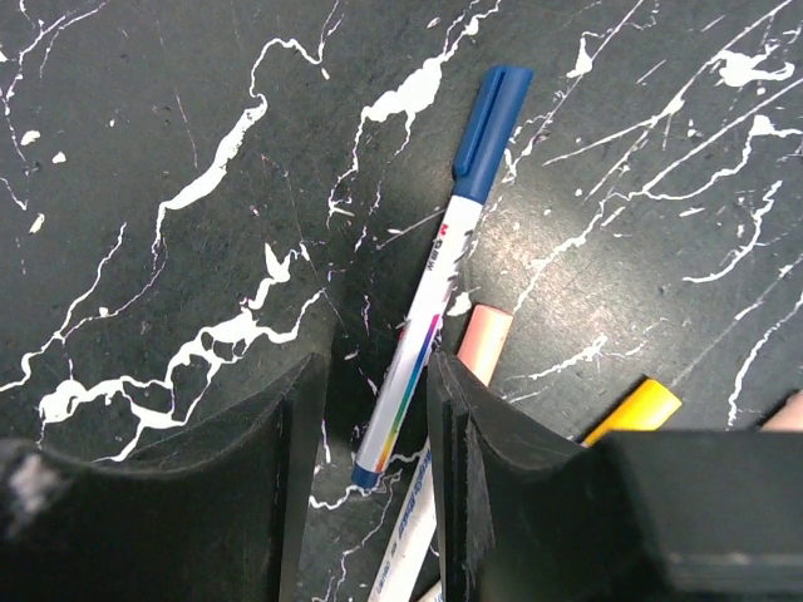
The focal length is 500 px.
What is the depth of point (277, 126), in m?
0.157
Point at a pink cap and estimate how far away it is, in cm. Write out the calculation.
Position in the image: (483, 336)
Edge pixels: (463, 336), (500, 350)
Apparent span = sqrt((500 - 463)**2 + (350 - 336)**2) = 40 px
Real span ~ 1.3 cm
Distance from the camera = focal length * real span / apparent span = 500 * 1.3 / 40 = 16.2 cm
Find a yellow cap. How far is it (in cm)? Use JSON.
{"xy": [635, 411], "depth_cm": 15.5}
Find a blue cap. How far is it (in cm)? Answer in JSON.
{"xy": [493, 116], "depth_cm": 14.3}
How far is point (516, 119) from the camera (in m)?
0.145
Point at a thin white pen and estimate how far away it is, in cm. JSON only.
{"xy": [420, 326], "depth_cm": 15.5}
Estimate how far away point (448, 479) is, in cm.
10.3
